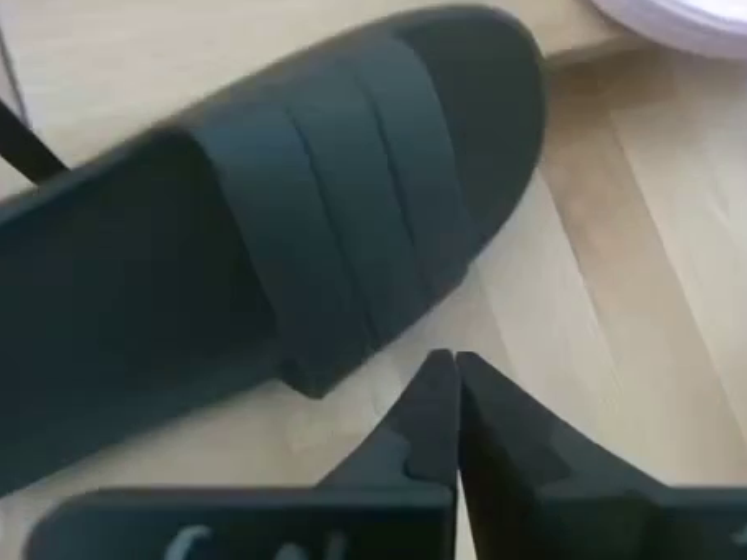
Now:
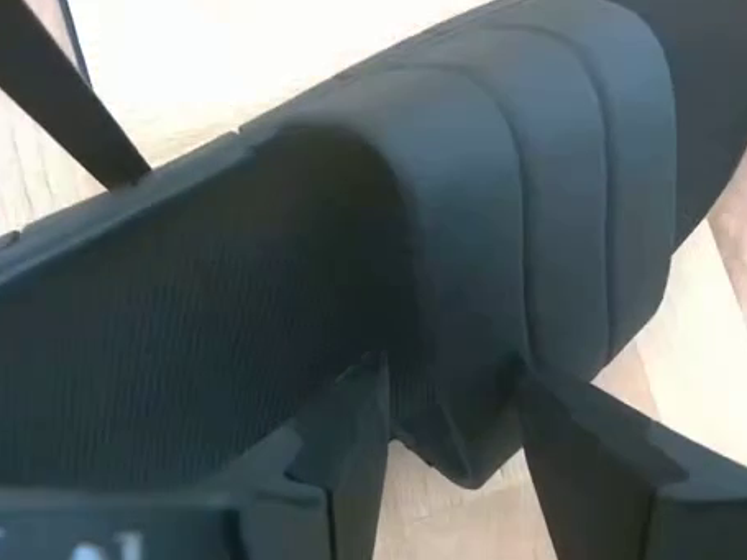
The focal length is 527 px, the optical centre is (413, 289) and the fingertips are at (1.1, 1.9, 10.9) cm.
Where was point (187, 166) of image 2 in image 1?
[88, 166]
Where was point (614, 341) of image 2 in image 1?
[431, 299]
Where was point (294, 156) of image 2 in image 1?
[165, 158]
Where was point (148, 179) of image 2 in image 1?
[61, 176]
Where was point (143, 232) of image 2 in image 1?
[55, 218]
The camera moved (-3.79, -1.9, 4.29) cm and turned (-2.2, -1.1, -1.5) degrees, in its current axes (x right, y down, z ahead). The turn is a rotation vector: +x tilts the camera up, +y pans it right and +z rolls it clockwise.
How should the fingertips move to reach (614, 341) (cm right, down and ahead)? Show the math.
In image 1: (431, 299)
Lens distortion: small
Without the rotation = (431, 299) rotated by (2.2, 1.1, 1.5) degrees = (441, 279)
Parallax in x = 441 - 614 = -173 px
Pixels from centre = 441 - 413 = 28 px
Depth = (focal length × move right - pixels from centre × move ahead) / parallax = (527 × (-3.79) - 28 × 4.29) / (-173) = (-1997.33 - 120.12) / (-173) = -2117.45 / (-173) = 12.2 cm
Right of the camera = (x - centre x) × depth / focal length = (614 - 413) × 12.2 / 527 = 4.7 cm
Down from the camera = (y - centre y) × depth / focal length = (341 - 289) × 12.2 / 527 = 1.2 cm
From the fingertips = (right, down, depth) - fingertips = (4.7, 1.2, 12.2) - (1.1, 1.9, 10.9) = (3.6, -0.7, 1.3) cm
Between the fingers? no
